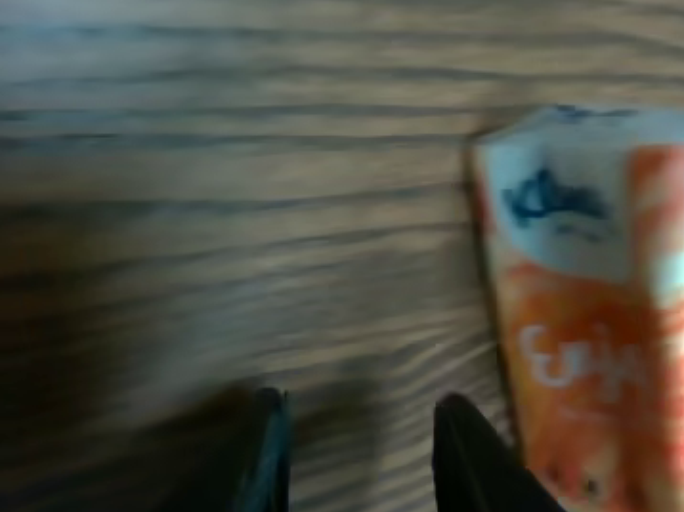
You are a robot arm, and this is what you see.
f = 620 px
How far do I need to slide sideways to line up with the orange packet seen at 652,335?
Close to 4.3 centimetres to the right.
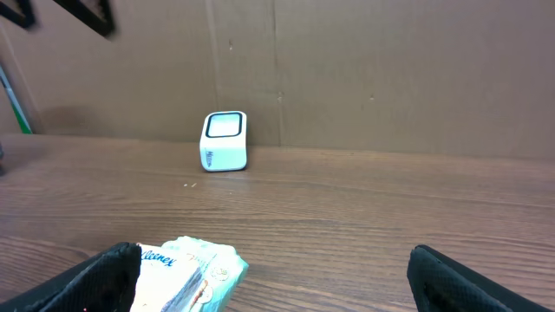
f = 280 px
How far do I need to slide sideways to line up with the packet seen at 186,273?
Close to 5.3 centimetres to the left.
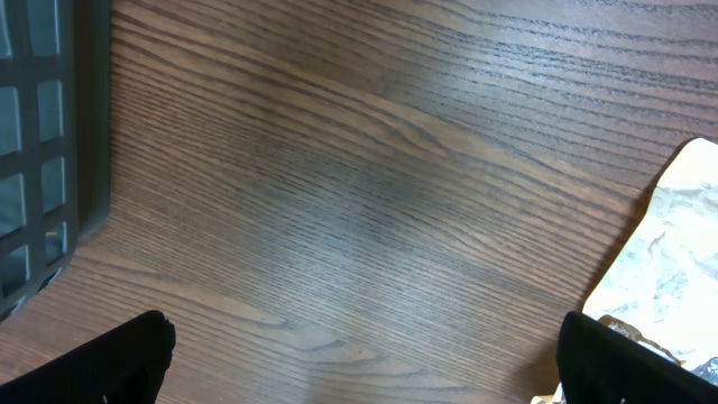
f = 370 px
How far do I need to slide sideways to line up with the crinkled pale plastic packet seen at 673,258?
Close to 16.2 centimetres to the right.
